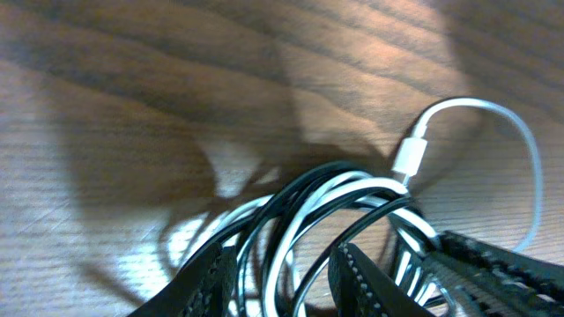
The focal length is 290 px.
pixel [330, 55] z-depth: 4.5 in
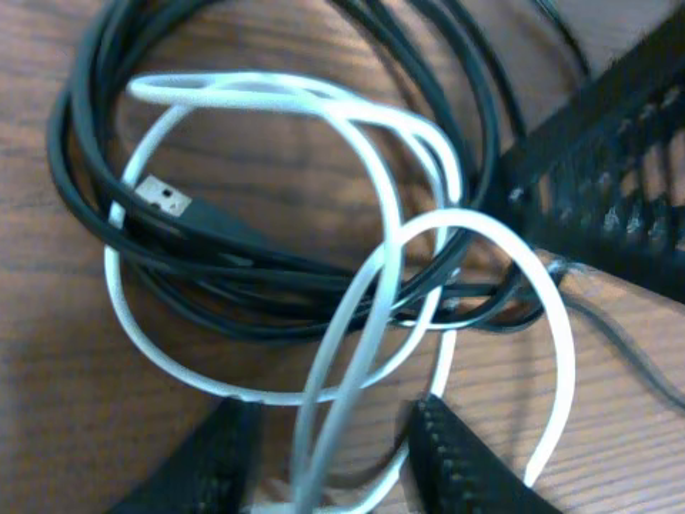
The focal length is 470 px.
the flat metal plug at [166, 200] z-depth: 4.6 in
